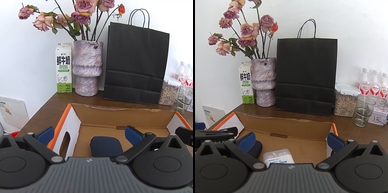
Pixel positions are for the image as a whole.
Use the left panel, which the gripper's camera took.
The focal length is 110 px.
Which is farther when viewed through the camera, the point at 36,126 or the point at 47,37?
the point at 47,37

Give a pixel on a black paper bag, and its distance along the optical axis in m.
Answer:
[135, 65], 0.416 m

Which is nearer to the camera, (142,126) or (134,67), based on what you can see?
(142,126)

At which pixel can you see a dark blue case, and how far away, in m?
(105,146), 0.217 m

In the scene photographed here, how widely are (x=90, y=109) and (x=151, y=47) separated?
1.110 feet

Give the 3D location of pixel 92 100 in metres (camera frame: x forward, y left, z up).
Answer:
(0.476, 0.017, -0.015)

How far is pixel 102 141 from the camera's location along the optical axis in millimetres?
233

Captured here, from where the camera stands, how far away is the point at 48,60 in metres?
0.556

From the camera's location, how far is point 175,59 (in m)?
0.463

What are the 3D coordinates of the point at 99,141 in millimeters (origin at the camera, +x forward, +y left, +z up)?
(231, -8, -99)

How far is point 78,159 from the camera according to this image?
0.056m

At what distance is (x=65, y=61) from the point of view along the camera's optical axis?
0.457m

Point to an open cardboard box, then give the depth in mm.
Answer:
(122, 117), 301 mm

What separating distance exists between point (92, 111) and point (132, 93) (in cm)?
23.9

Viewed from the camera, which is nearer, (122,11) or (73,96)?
(122,11)

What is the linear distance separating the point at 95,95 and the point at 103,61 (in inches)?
6.35

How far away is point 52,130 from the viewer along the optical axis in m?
0.125

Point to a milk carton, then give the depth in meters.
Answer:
(64, 68), 0.469 meters

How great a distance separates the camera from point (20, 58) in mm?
562

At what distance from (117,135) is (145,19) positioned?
1.741 ft

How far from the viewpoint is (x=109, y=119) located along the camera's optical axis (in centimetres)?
30.6
